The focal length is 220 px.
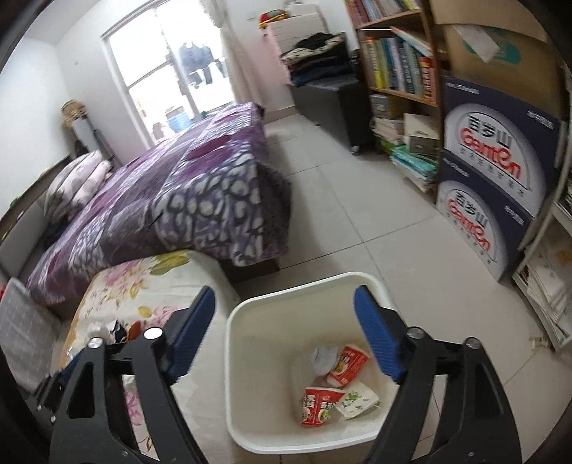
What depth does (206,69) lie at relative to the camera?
183.3cm

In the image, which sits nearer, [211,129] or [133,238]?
[133,238]

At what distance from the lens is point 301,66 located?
1260 millimetres

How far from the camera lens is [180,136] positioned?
51.82 inches

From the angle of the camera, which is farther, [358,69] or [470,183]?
[358,69]

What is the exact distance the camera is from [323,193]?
36.27 inches

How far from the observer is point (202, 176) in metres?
0.492

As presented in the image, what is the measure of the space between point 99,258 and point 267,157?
644mm

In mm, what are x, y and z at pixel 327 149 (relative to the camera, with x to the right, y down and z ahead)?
(246, -498, 1237)

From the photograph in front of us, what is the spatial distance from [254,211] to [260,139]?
15.13 inches

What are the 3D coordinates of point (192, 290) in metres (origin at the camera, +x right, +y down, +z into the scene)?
(-0.180, 0.110, 0.388)

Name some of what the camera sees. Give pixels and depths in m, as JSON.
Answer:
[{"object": "bin", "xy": [250, 311], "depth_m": 0.312}, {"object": "white packet", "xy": [358, 398], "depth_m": 0.325}]

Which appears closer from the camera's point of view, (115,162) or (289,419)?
(289,419)

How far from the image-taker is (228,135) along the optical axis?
728mm

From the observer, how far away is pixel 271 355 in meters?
0.365

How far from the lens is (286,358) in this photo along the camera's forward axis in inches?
16.40

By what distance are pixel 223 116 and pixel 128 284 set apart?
1.241 m

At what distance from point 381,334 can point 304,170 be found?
1110mm
